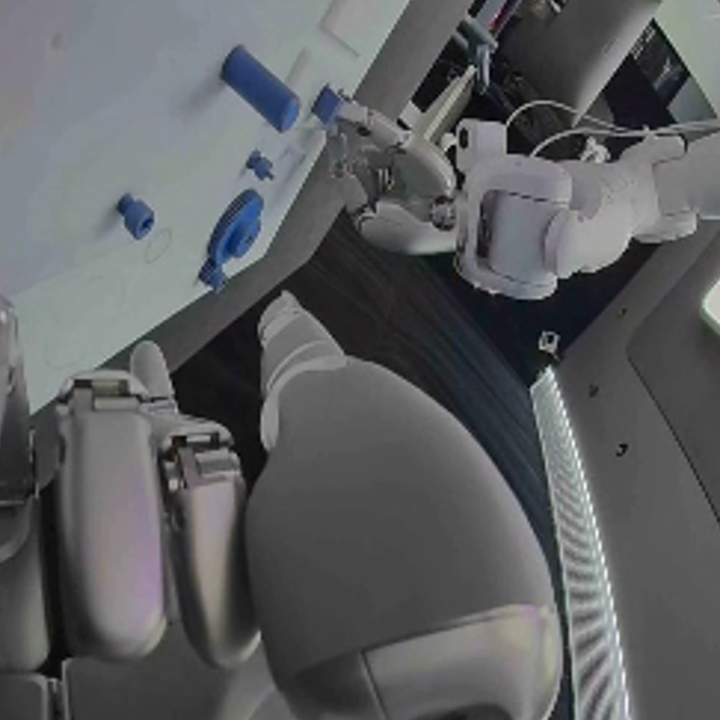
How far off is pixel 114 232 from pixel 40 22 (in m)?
0.10

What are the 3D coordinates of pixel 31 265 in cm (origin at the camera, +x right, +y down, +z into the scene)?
(-11.8, -3.0, 11.0)

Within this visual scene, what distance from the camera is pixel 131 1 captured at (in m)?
0.09

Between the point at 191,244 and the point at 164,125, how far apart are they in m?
0.14

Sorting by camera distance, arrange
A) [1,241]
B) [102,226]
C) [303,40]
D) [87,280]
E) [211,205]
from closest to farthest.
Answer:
[1,241]
[102,226]
[87,280]
[303,40]
[211,205]

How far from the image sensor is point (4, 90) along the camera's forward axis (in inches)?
2.56

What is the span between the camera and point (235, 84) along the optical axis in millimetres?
153

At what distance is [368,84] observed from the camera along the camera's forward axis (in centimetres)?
43.1

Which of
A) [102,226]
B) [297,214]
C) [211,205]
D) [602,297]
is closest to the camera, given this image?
[102,226]

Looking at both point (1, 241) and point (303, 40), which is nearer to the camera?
point (1, 241)

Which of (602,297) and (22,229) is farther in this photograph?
(602,297)

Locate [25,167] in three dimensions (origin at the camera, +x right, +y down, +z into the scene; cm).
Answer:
(-9.7, -4.9, 8.6)

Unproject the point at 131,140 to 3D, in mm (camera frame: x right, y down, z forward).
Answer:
(-84, -70, 128)

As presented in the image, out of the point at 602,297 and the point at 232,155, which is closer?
the point at 232,155

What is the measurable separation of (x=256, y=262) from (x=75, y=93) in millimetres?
407

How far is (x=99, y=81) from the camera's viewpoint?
0.312 ft

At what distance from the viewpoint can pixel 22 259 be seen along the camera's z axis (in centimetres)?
10.4

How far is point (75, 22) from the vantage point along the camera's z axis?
0.244ft

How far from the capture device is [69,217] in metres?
0.12

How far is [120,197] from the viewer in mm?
141

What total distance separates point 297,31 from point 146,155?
124 mm

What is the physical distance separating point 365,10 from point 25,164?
0.848 ft

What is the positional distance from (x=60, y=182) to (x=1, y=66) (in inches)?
1.85
